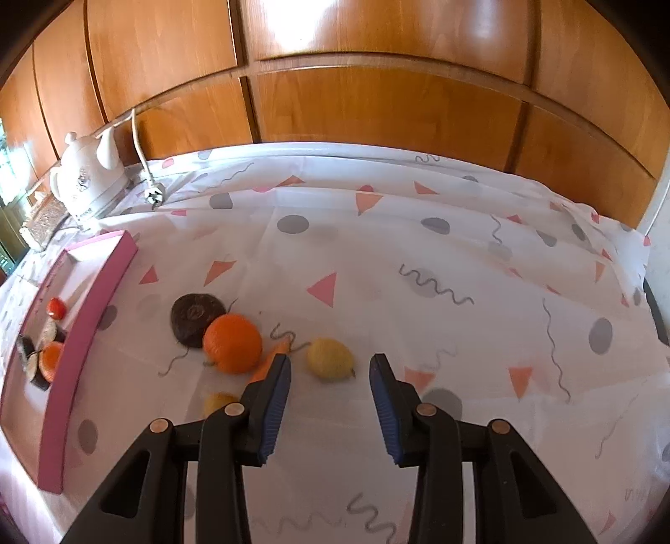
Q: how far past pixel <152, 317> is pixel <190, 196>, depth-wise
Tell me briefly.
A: 11 centimetres, approximately.
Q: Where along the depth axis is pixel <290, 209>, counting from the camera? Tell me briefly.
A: About 25 centimetres.
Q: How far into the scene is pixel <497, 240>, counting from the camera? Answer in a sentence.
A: It's 21 centimetres away.
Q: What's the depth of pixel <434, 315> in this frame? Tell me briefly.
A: Roughly 18 centimetres.
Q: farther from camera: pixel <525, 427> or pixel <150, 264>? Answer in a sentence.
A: Pixel <150, 264> lies farther out.
